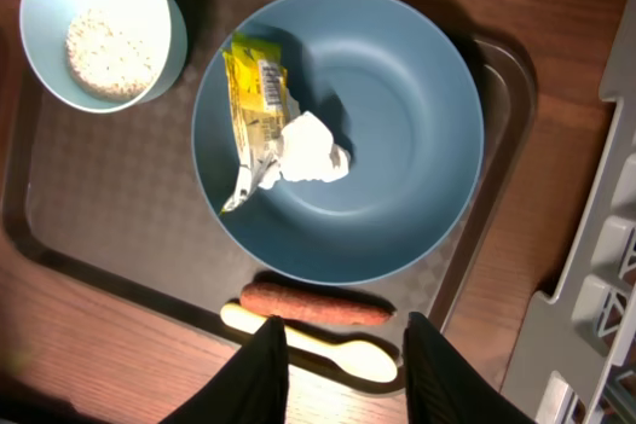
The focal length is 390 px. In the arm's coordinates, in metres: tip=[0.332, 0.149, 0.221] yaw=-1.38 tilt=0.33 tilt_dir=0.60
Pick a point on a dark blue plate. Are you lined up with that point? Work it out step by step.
Dark blue plate: pixel (380, 77)
Where the gripper would land: (376, 213)
Error right in the picture ≈ 0.001 m
Error up in the picture ≈ 0.105 m
Picture right, in the arm's axes = (cos(yaw), sin(yaw)) = (cos(-1.38), sin(-1.38)) = (0.190, -0.982)
Picture up, in the arm's axes = (-sin(yaw), cos(yaw)) = (0.982, 0.190)
Move = error right * picture right + error up * picture up = 0.001 * (0.190, -0.982) + 0.105 * (0.982, 0.190) = (0.103, 0.019) m
Target = tip + move = (0.332, 0.149) + (0.103, 0.019) = (0.435, 0.168) m
Distance to move = sqrt(0.103^2 + 0.019^2) = 0.105 m
Lined up (within 0.02 m)? 0.105 >= 0.02, so no
